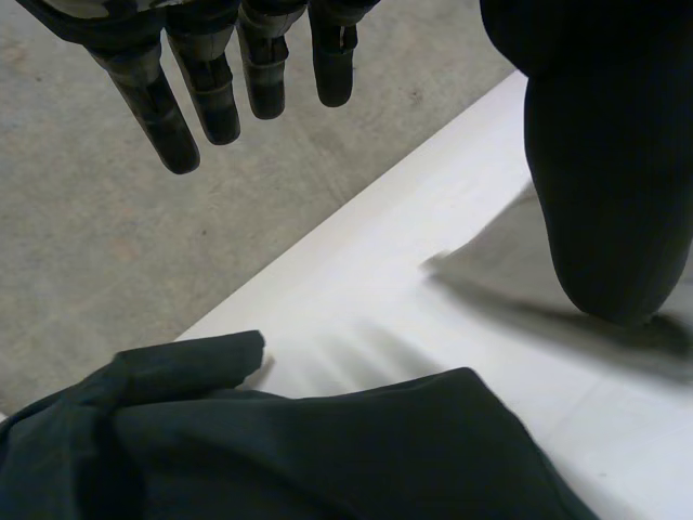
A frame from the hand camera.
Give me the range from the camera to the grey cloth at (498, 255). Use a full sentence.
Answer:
From the viewpoint of this photo, the grey cloth at (498, 255) is 31.9 centimeters away.
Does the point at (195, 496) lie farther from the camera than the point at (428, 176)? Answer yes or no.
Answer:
no
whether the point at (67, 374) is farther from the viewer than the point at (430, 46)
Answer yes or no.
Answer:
no
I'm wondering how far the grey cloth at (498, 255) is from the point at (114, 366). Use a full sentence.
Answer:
The real-world distance between the point at (114, 366) and the grey cloth at (498, 255) is approximately 26.5 centimeters.
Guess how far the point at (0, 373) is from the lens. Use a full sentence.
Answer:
The camera's distance to the point at (0, 373) comes out to 56.7 centimeters.
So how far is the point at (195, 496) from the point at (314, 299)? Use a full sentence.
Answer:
The vector from the point at (195, 496) to the point at (314, 299) has a length of 26.0 centimeters.
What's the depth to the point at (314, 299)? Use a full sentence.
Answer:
The camera's distance to the point at (314, 299) comes out to 44.9 centimeters.
